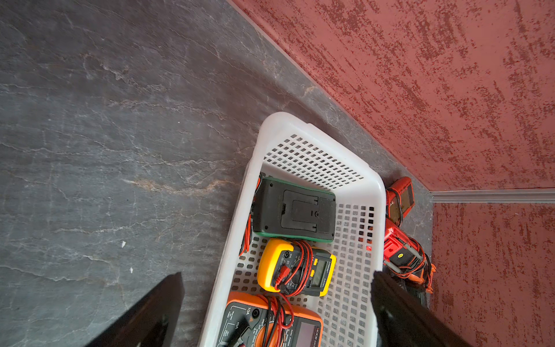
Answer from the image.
**Question:** From where this photo was taken, how far away is the white basket @ (237,240)? Use a full sentence.
**Answer:** The white basket @ (237,240) sits 7.1 in from the camera.

**Question:** distance camera the spot at (378,157)
Use a full sentence.
**Answer:** The distance between the camera and the spot at (378,157) comes out to 21.4 in.

**Question:** Can you tell me which is farther away, the spot at (215,54) or the spot at (258,311)? Use a full sentence.
**Answer:** Ranking the spot at (215,54) and the spot at (258,311) by depth, the farther comes out as the spot at (215,54).

**Question:** Is the spot at (396,25) in front of the spot at (122,150), as seen from the camera? True or false?
**Answer:** false

**Question:** How do the spot at (309,325) and the spot at (101,189) compare, which is closer to the camera? Use a full sentence.
**Answer:** Of the spot at (309,325) and the spot at (101,189), nearest the camera position is the spot at (101,189).

**Question:** What distance separates the spot at (122,150) from the spot at (396,25)? Use a full sentence.
**Answer:** Measured in 3D, the distance from the spot at (122,150) to the spot at (396,25) is 16.7 in.

